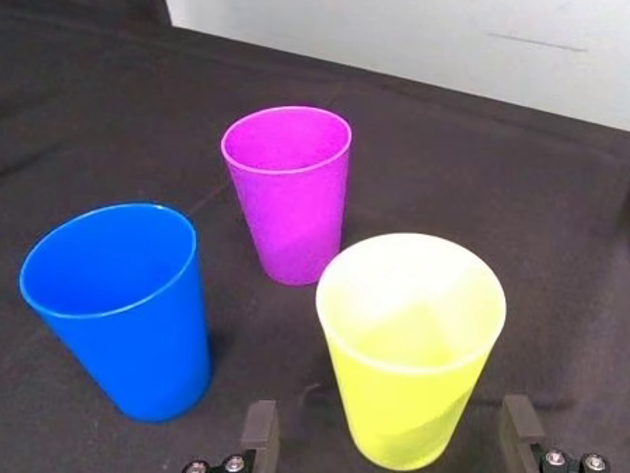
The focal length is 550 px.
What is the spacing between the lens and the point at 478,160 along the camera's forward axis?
391 mm

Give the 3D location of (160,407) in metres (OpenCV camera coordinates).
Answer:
(-0.066, 0.073, 0.240)

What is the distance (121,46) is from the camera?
0.595 m

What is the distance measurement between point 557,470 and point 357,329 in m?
0.096

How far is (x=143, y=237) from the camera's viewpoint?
24.4 centimetres

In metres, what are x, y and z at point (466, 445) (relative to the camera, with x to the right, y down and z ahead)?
(0.065, 0.089, 0.229)

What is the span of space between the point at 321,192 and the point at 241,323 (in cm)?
8.3

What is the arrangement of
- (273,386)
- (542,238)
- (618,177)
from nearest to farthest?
(273,386)
(542,238)
(618,177)

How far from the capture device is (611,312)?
0.278 meters

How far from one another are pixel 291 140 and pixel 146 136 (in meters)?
0.188

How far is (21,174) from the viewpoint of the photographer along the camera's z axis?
414mm

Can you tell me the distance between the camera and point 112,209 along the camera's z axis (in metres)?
0.236

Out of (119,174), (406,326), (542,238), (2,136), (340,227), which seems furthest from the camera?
(2,136)

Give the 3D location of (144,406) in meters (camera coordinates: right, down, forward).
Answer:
(-0.071, 0.072, 0.237)

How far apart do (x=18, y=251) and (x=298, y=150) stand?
186 millimetres

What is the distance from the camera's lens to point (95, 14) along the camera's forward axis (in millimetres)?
678

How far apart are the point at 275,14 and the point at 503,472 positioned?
81.4 centimetres

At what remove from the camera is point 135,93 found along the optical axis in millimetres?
507

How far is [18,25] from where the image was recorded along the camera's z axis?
0.659 metres

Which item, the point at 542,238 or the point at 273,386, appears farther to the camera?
the point at 542,238

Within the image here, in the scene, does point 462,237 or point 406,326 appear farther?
point 462,237

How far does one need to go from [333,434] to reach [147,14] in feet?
2.572

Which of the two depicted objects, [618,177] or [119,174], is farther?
[119,174]
